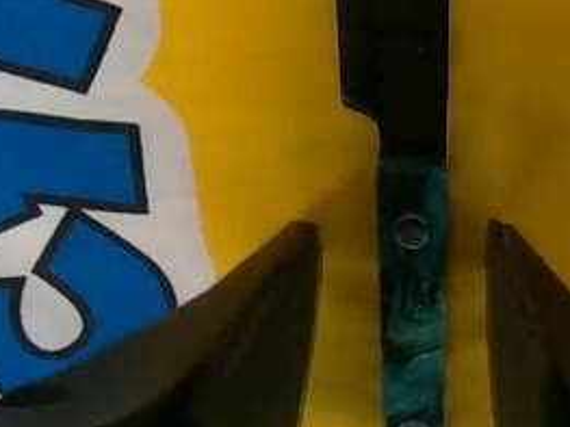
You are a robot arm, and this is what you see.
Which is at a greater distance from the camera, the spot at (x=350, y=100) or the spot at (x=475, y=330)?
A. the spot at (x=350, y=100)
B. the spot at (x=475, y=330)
B
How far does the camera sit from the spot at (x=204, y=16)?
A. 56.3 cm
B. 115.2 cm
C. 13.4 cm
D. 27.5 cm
C
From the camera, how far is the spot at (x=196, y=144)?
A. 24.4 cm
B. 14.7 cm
B
